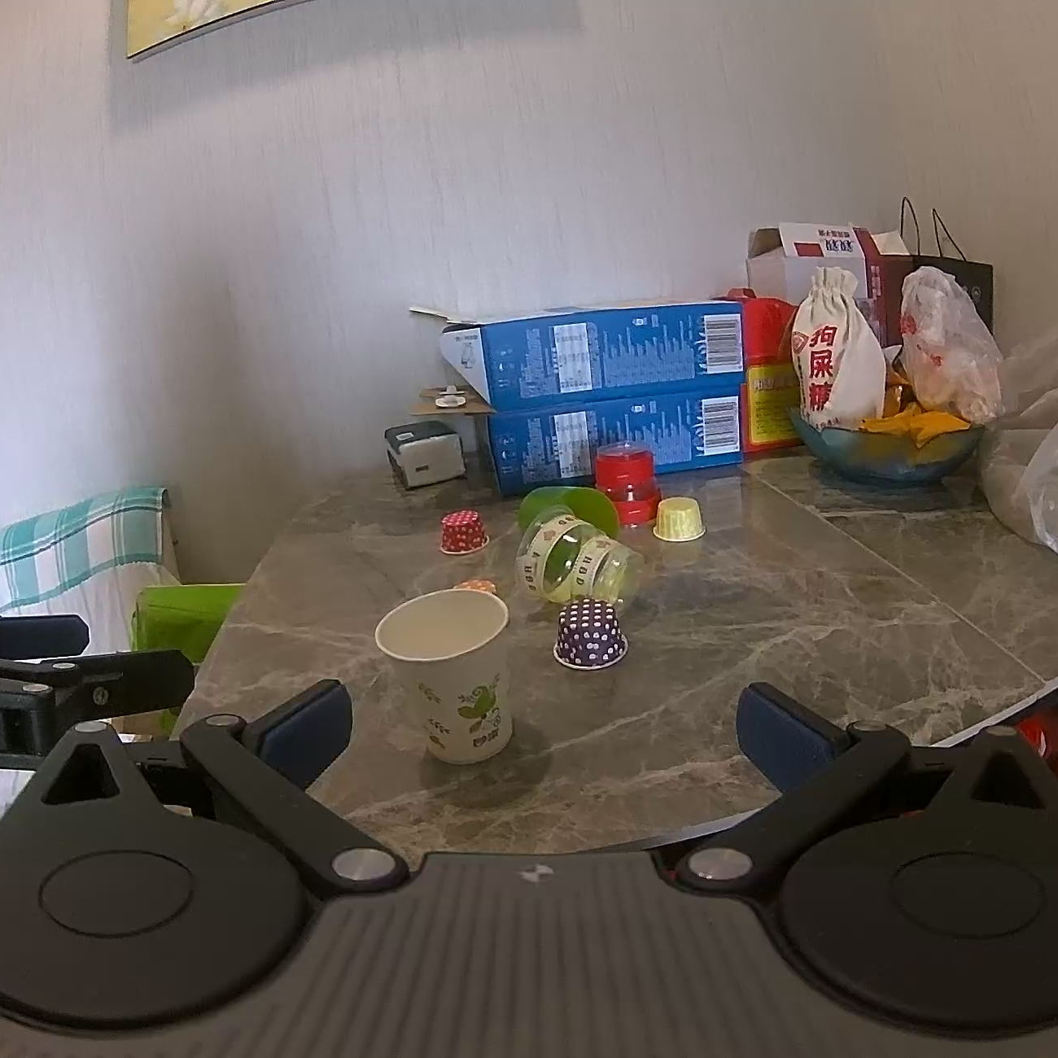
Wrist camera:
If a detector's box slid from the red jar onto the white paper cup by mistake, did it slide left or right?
left
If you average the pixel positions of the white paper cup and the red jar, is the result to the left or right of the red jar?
left
